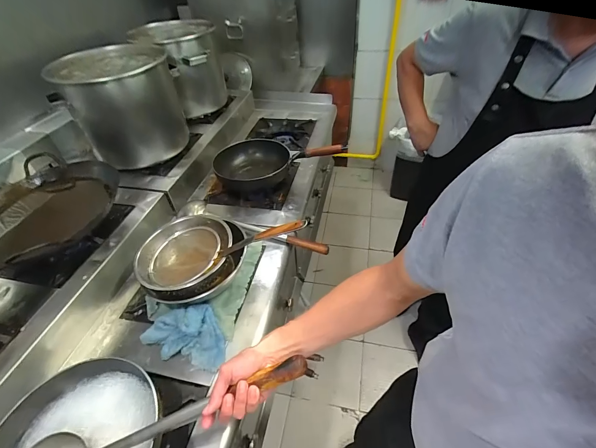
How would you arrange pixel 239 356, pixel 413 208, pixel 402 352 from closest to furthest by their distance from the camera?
pixel 239 356 → pixel 413 208 → pixel 402 352

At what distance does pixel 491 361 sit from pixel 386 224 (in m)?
1.799

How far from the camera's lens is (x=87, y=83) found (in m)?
0.848

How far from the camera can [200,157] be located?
127.6cm

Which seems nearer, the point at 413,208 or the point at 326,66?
the point at 413,208

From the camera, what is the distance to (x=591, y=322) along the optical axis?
0.609 feet

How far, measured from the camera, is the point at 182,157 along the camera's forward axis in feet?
3.725

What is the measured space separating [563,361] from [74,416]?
73.9 centimetres

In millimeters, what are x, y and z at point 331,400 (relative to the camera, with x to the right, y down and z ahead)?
(150, 779, 1314)

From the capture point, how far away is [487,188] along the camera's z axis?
24.8cm

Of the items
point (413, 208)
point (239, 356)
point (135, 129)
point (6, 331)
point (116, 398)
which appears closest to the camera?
point (239, 356)

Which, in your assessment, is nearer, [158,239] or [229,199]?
[158,239]

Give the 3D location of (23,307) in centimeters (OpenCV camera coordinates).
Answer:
(-63.7, 19.4, 69.2)

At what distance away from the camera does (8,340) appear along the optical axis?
2.016 feet

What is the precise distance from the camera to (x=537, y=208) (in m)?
0.217

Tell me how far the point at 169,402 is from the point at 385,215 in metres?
1.750

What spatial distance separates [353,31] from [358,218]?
1268mm

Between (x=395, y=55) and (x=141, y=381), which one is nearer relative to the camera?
(x=141, y=381)

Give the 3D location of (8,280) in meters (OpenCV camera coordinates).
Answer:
(-0.711, 0.137, 0.732)

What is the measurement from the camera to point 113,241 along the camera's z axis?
836mm

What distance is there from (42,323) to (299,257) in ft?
2.355

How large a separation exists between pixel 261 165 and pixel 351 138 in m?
1.505

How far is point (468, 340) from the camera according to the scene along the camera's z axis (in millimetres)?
288
